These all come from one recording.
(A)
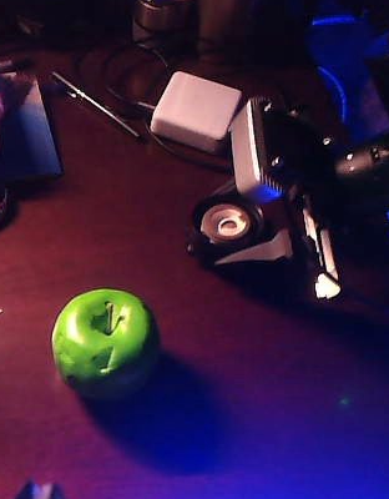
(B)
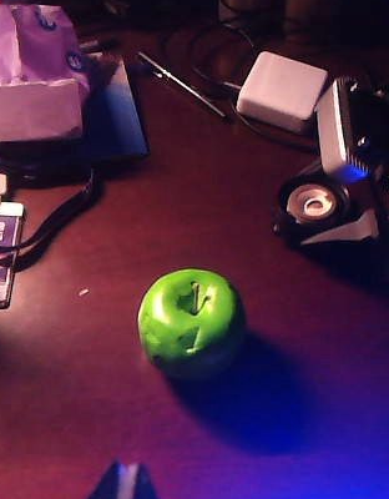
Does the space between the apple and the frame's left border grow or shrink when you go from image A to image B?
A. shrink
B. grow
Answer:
B.
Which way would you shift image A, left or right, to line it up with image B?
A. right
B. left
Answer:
A.
